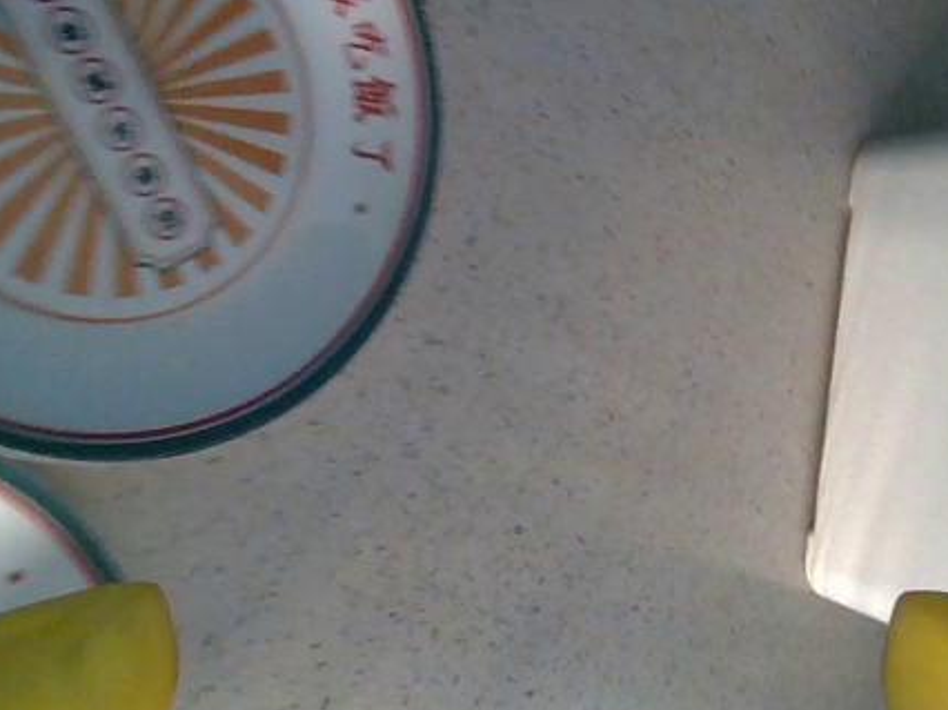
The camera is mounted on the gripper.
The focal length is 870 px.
For alignment with the plate seen at column 121, row 72, would you move the gripper left or right? -> Left.
From the tips of the fingers, how far forward along the approach axis is the plate seen at column 121, row 72? -> Approx. 6.0 inches.
